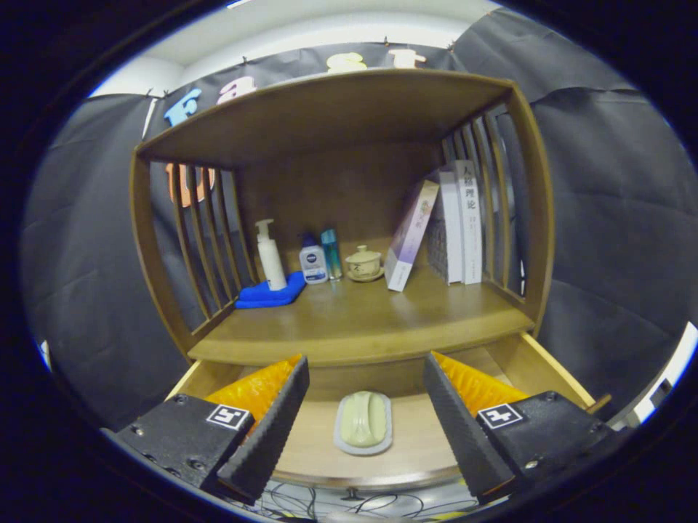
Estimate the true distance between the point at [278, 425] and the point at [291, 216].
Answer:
The distance is about 545 mm.
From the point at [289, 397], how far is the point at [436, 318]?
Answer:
Close to 270 mm.
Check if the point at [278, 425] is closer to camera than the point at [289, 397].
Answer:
yes
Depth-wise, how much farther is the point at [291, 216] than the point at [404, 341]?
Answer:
That's about 288 mm.
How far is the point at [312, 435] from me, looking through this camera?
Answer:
I'd say 223 mm.
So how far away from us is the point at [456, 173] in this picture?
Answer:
About 360 mm.
